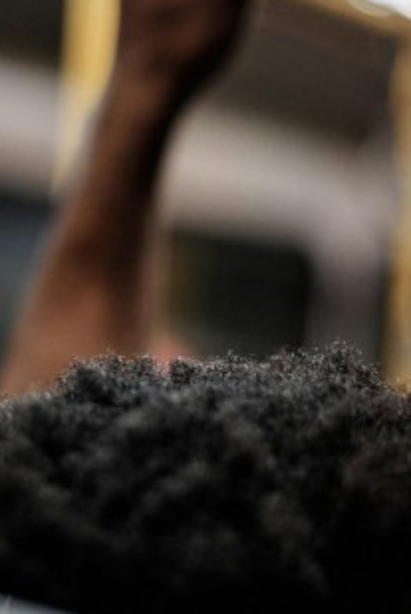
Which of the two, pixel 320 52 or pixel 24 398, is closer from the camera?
pixel 24 398

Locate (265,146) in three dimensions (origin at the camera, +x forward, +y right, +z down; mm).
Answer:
(7733, 248, -672)

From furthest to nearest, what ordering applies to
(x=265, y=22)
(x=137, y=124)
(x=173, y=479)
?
(x=265, y=22), (x=137, y=124), (x=173, y=479)

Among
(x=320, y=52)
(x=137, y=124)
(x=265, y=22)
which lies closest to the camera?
(x=137, y=124)

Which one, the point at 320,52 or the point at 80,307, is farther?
the point at 320,52

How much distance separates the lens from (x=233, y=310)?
794cm

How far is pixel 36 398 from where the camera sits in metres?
0.91

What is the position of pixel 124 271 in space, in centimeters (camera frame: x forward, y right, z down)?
(177, -8, -3)

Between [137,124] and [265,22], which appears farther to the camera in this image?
[265,22]

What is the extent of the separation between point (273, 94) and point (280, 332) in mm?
1455

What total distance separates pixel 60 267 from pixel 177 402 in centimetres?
94

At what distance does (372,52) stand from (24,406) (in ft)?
17.4

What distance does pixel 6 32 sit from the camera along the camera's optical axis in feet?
21.3

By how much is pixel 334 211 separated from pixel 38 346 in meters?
6.55

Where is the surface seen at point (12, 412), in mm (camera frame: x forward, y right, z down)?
(904, -95, 52)

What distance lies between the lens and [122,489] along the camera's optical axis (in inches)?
31.8

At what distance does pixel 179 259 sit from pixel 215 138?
0.52m

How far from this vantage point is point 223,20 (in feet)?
5.57

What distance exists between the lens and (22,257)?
702 centimetres

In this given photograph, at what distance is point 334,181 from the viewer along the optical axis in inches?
323

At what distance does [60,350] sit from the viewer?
1.76 metres

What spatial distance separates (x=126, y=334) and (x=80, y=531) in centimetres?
98

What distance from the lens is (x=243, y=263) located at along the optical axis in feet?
26.2
